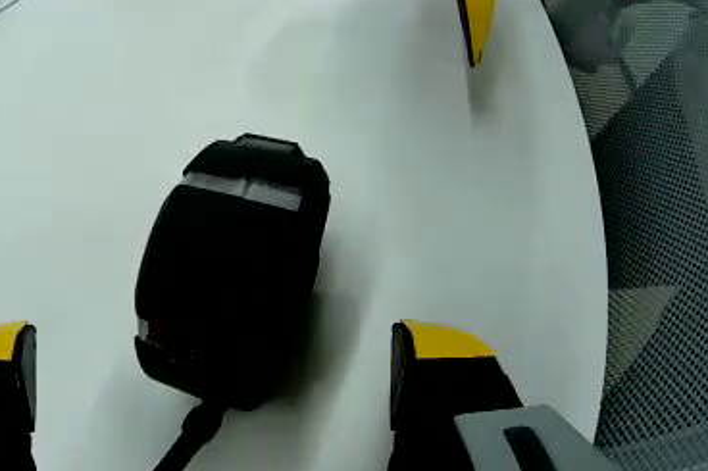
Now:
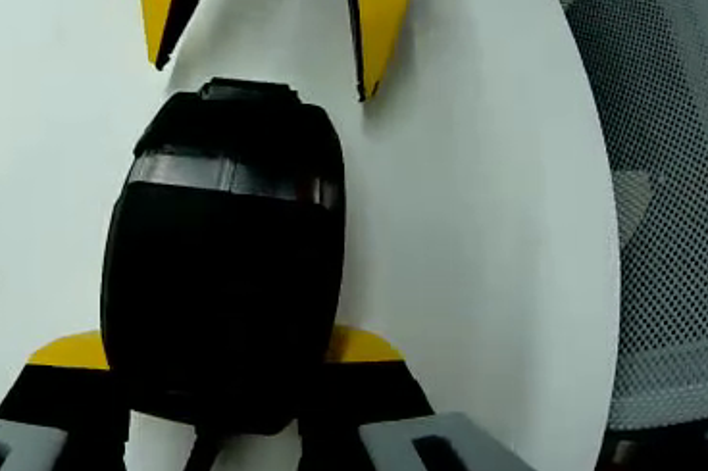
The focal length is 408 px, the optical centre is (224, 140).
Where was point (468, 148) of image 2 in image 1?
[473, 225]
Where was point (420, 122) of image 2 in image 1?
[432, 198]
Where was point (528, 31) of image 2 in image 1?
[549, 129]
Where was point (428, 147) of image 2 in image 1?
[435, 219]
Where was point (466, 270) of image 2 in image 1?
hidden
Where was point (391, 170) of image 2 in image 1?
[399, 234]
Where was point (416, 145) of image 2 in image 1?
[425, 217]
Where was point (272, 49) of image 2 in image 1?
[316, 125]
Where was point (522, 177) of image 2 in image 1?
[522, 256]
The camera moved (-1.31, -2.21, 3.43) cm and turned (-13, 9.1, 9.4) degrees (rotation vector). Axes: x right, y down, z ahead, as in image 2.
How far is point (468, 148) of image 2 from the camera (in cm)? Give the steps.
Match in image 1: (473, 225)
Lens distortion: too large to triangulate
Depth ≈ 16.4 cm
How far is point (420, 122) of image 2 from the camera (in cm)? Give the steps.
Match in image 1: (432, 198)
Lens distortion: too large to triangulate
Depth ≈ 17.2 cm
